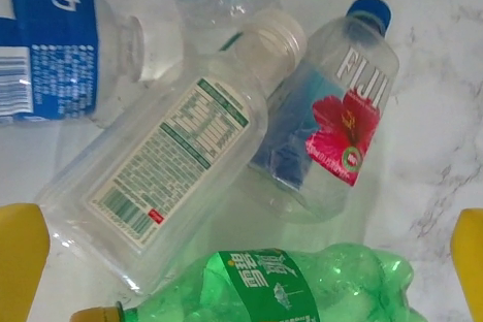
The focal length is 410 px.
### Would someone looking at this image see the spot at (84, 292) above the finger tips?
no

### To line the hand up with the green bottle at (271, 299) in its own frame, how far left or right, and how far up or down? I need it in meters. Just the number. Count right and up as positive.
[0.009, -0.076]

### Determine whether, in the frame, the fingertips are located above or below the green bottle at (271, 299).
above

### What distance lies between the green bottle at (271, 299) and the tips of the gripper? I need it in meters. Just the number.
0.083

